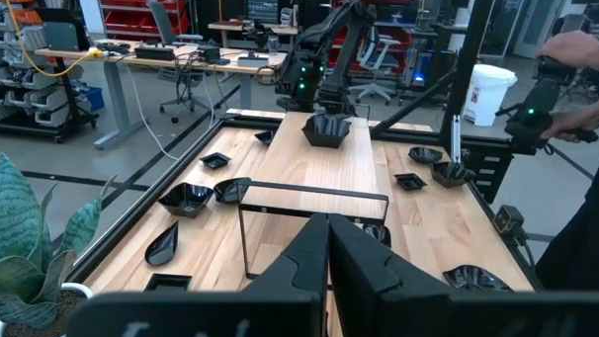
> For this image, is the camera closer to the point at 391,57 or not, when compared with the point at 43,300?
No
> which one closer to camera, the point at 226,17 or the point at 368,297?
The point at 368,297
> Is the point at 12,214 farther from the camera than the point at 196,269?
No
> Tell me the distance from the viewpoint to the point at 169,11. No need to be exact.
178 inches
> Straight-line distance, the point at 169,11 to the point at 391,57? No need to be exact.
124 inches
